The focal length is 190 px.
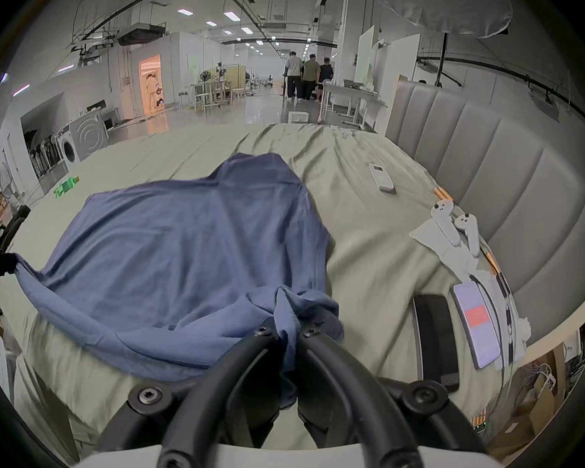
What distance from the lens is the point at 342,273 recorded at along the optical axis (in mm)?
267

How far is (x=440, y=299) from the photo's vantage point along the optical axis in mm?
233

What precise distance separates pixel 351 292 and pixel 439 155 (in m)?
0.639

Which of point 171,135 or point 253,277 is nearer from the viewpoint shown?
point 253,277

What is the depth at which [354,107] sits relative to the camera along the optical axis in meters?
3.972

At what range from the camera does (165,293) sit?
0.218m

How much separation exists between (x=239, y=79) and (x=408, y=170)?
7.081 m

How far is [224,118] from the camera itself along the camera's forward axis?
311.8 centimetres

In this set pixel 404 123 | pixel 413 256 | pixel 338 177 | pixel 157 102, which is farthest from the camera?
pixel 157 102

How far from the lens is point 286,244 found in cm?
29.5

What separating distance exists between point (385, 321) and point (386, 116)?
124.23 inches

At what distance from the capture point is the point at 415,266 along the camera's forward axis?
0.921ft

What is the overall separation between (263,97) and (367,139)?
242.48 inches

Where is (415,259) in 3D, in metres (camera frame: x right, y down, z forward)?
(0.222, 0.045, 0.292)

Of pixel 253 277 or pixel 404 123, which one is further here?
pixel 404 123

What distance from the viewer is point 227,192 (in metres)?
0.377

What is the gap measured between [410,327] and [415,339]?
0.064 feet

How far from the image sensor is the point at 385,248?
1.006 ft

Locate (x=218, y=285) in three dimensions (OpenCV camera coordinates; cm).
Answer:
(-10.1, 7.0, 23.8)

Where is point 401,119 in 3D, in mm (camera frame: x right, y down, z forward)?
(525, -550, 703)

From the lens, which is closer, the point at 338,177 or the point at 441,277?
the point at 441,277

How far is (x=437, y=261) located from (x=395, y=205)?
6.69 inches

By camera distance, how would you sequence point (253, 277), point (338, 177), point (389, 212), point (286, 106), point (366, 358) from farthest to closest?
point (286, 106) → point (338, 177) → point (389, 212) → point (253, 277) → point (366, 358)
